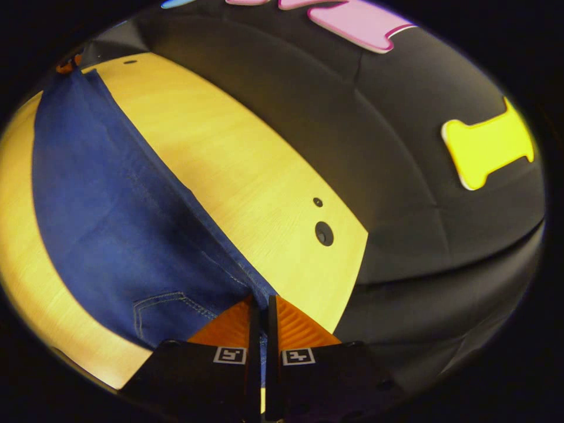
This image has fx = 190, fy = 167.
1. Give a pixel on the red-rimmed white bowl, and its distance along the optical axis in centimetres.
I don't see the red-rimmed white bowl anywhere in the frame.
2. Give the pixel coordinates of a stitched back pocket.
<163, 315>
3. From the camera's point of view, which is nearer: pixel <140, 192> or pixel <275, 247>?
pixel <140, 192>
